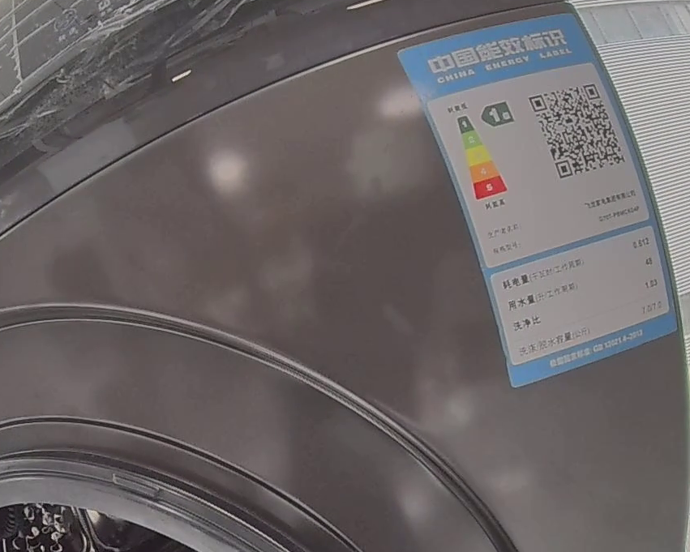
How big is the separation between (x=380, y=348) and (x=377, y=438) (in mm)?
30

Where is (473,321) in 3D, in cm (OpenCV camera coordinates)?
(4.0, 1.3, 13.2)

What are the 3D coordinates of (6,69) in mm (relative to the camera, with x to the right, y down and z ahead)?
(-122, -91, 128)

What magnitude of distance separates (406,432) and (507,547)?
6.1 centimetres

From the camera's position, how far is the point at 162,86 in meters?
0.129

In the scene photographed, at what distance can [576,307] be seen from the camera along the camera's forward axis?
132mm

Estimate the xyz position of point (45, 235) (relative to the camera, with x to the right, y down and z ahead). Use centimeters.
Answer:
(-10.7, -2.1, 13.1)

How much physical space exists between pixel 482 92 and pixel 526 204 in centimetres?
3.6

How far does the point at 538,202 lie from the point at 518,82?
38 millimetres

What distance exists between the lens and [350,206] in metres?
0.132

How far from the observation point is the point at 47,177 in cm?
13.0

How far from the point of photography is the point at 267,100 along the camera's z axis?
131mm

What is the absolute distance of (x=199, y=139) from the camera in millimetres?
131

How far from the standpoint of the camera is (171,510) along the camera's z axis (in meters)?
0.135

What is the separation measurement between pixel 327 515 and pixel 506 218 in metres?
0.117

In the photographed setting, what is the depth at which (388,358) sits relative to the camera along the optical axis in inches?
5.20

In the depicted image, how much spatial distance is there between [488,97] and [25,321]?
182 millimetres

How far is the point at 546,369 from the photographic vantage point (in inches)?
5.18
